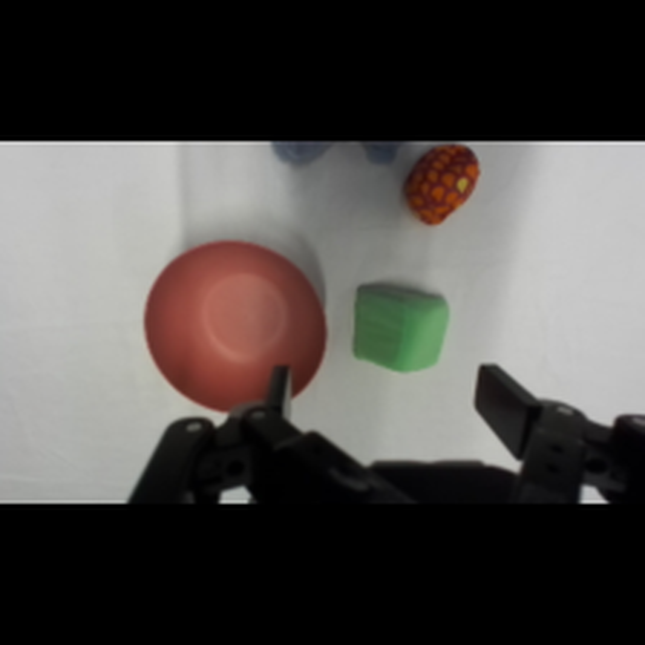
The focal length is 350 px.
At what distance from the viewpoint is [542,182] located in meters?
0.353

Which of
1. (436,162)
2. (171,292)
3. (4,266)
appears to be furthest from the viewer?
(4,266)

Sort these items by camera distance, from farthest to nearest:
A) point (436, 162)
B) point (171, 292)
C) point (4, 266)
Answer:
point (4, 266), point (171, 292), point (436, 162)

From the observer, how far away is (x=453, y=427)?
1.425 feet

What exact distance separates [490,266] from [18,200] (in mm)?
494

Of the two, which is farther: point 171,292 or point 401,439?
point 401,439

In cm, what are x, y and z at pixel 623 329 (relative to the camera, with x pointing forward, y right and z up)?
(39.9, 34.4, -0.3)

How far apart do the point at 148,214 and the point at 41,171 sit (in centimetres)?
10.7

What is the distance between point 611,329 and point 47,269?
63.0cm

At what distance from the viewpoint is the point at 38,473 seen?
449 mm

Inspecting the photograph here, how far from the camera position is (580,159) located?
347mm

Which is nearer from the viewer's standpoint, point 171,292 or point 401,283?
point 171,292

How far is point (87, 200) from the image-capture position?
1.158 ft

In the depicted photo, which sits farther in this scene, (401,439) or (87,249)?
(401,439)

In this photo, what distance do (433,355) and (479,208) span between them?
16.0 cm

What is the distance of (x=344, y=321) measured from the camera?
0.393 meters

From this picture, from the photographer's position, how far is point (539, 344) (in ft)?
1.324

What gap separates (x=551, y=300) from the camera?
0.389 m

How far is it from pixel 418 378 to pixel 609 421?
0.250m

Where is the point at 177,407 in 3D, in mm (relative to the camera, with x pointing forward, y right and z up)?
(423, -178, -98)

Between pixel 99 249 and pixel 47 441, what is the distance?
0.855 feet

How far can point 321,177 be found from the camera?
349 mm

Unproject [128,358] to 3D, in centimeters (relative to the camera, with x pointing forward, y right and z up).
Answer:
(40.4, -22.7, -3.7)
